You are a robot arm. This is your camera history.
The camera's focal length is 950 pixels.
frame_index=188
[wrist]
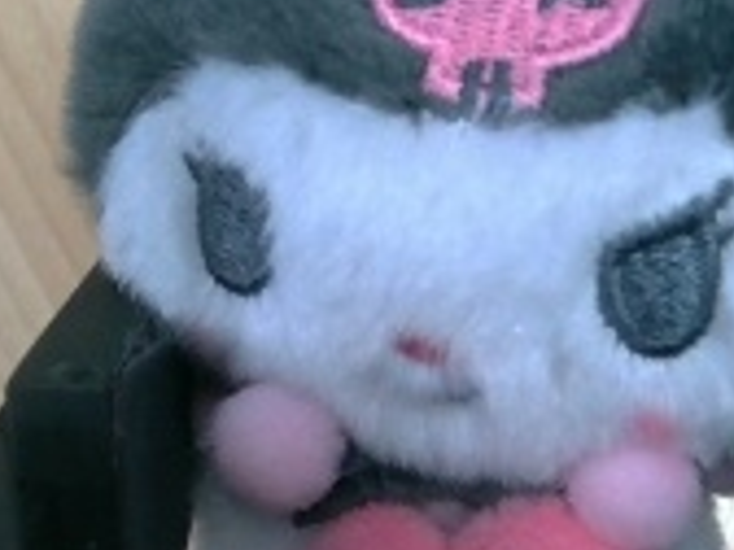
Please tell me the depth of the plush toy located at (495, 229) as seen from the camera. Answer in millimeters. 67 mm
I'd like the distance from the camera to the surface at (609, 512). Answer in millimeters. 75 mm
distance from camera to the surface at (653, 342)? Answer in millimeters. 70 mm
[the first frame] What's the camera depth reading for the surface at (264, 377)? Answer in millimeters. 79 mm
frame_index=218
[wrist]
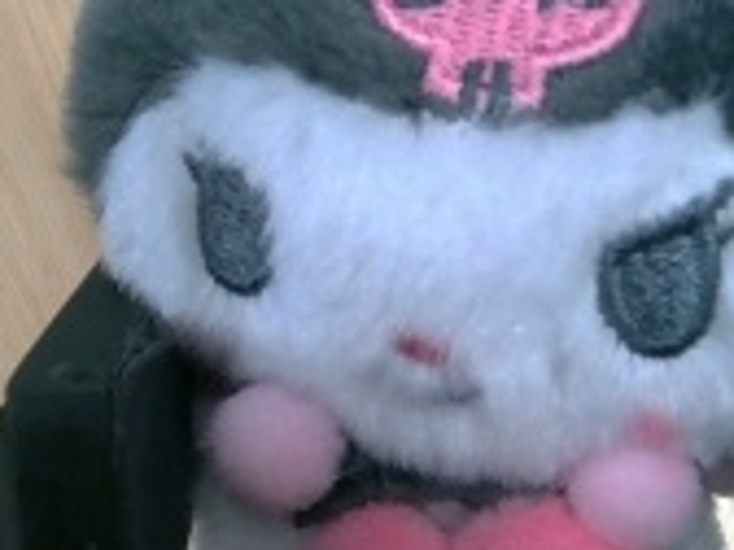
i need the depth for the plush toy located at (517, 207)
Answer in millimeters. 67 mm
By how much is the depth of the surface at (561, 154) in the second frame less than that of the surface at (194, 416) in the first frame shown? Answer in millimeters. 20 mm
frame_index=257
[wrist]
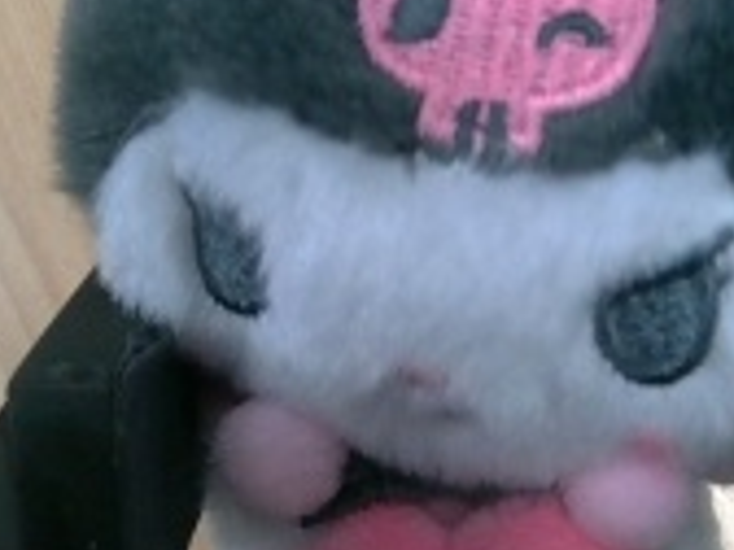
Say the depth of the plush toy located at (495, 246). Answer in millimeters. 67 mm
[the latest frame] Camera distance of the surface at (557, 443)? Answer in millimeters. 76 mm
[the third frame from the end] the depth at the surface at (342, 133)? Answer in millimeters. 68 mm
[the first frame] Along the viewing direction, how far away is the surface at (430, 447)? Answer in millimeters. 77 mm
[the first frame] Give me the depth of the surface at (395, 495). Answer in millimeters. 80 mm
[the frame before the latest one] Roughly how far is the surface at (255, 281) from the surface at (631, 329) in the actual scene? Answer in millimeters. 29 mm
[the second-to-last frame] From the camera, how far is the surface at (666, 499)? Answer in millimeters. 75 mm
